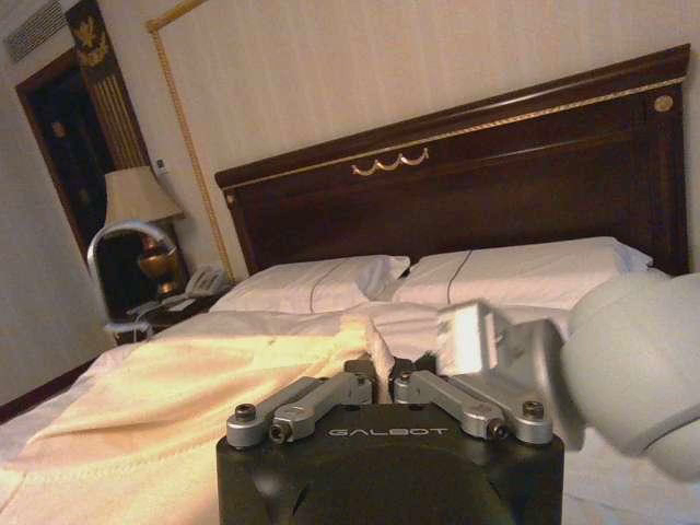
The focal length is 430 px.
> Distance of the spot at [534, 233] from the lens? Give it in feet.
around 5.2 ft
> Report the depth value at the spot at [234, 276]. Give it in feet.
around 8.3 ft
> Quick one: the spot at [385, 120] nearer the lens than the spot at [203, 46]?
yes
> Give the depth of the spot at [198, 243] relative to the camera. Give it in feet.
around 8.6 ft
> how far apart the spot at [419, 228] and the spot at [247, 35]
Give it in feet.
around 3.9 ft
> Please give distance of the spot at [203, 46] from the spot at [234, 276]. Give it in feet.
around 4.0 ft
> Please verify whether the lens is less than 10 ft from the spot at [419, 228].
yes
> How far off is the spot at [247, 35] from whoever took this picture? Give it in feet.
around 6.4 ft
